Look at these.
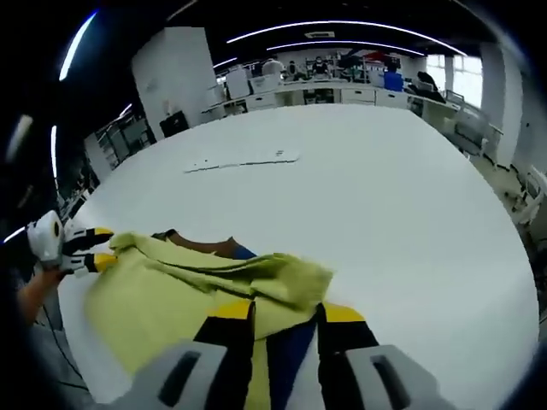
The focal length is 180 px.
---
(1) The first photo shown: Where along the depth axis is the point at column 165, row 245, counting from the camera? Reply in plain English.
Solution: As far as I can tell, the point at column 165, row 245 is 207 mm from the camera.
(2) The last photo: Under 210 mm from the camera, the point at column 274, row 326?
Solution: Yes.
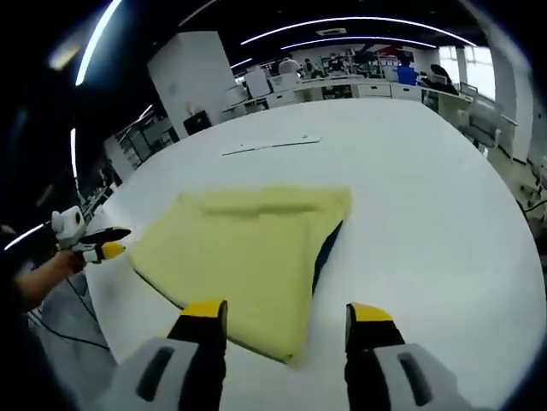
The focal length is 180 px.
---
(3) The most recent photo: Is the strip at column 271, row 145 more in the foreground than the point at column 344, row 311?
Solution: No.
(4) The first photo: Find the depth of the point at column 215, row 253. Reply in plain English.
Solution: Relative to the camera, the point at column 215, row 253 sits at a depth of 192 mm.
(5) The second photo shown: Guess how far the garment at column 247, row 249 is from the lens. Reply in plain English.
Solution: The camera sees the garment at column 247, row 249 at a depth of 216 mm.
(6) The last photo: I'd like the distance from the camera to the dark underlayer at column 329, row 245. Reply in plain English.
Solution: The camera is separated from the dark underlayer at column 329, row 245 by 191 mm.
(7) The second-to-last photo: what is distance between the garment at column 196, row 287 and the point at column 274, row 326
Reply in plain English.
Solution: The Euclidean distance from the garment at column 196, row 287 to the point at column 274, row 326 measures 92 mm.
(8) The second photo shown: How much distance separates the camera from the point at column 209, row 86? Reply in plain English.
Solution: In camera coordinates, the point at column 209, row 86 has a depth of 2129 mm.
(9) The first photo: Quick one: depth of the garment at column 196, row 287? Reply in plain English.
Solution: Relative to the camera, the garment at column 196, row 287 sits at a depth of 158 mm.
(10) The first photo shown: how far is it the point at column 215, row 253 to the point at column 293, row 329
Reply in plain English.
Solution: Measured point to point, the point at column 215, row 253 and the point at column 293, row 329 are 123 mm apart.
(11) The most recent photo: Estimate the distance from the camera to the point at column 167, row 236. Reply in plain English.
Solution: The point at column 167, row 236 sits 287 mm from the camera.
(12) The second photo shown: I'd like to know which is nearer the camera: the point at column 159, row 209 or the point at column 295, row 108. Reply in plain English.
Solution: Of the point at column 159, row 209 and the point at column 295, row 108, the shallower in depth is the point at column 159, row 209.
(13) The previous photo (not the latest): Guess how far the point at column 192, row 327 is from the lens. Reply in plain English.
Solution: Looking through the camera, the point at column 192, row 327 is about 122 mm away.
